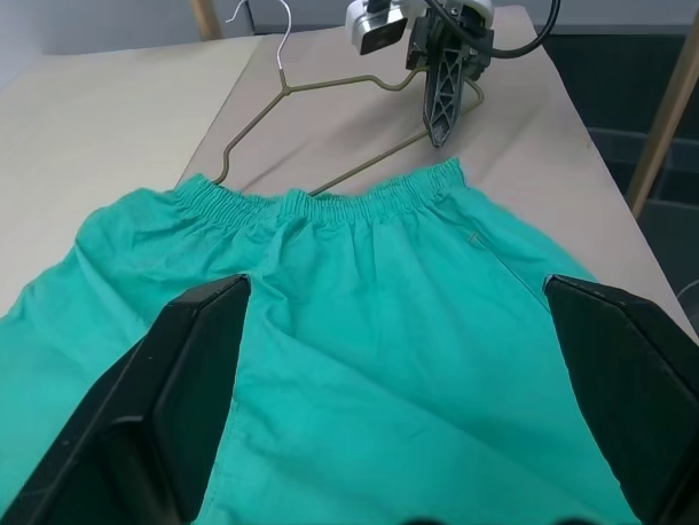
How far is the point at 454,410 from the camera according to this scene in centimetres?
23.1

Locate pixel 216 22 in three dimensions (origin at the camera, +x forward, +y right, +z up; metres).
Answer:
(0.755, -0.226, 0.407)

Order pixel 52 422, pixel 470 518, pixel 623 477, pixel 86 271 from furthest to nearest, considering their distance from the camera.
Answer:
pixel 86 271, pixel 52 422, pixel 470 518, pixel 623 477

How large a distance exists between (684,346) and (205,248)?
31.7 centimetres

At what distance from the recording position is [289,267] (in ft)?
1.01

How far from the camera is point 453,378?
24.4cm

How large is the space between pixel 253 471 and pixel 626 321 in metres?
0.20

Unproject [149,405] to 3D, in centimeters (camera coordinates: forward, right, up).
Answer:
(6.0, -2.7, -1.9)

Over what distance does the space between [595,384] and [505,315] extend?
190 mm

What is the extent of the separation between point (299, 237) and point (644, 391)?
271mm

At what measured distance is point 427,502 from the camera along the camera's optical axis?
0.654 feet

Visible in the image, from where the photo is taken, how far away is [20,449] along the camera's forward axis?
246 millimetres

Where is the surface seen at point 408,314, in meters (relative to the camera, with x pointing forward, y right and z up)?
(0.277, 0.036, -0.032)

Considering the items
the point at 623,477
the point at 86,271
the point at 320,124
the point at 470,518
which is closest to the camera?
the point at 623,477

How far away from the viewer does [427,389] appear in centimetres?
24.2

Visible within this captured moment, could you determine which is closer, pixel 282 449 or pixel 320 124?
pixel 282 449

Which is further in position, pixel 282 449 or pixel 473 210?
pixel 473 210

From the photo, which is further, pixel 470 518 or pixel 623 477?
pixel 470 518

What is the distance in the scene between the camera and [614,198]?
13.33 inches

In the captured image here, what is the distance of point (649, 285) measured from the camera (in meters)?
0.28

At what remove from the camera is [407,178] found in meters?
0.35

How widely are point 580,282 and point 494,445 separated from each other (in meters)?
0.15

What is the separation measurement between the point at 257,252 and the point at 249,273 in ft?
0.07
